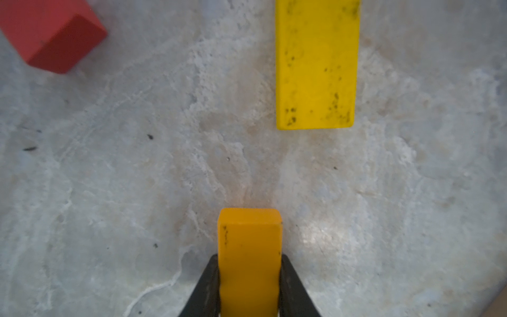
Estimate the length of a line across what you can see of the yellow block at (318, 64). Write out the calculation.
Physical size ≈ 3.0 cm
Opposite edges: (276, 64), (357, 64)
Apparent size = 357 − 276 = 81 px
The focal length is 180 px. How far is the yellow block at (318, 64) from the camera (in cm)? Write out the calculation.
Depth = focal length × physical size ÷ apparent size = 180 × 3.0 ÷ 81 = 6.7 cm
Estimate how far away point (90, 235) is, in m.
0.10
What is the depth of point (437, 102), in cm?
8.2
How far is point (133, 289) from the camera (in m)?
0.10
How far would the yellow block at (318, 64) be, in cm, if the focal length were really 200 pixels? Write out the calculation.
Depth = focal length × physical size ÷ apparent size = 200 × 3.0 ÷ 81 = 7.4 cm
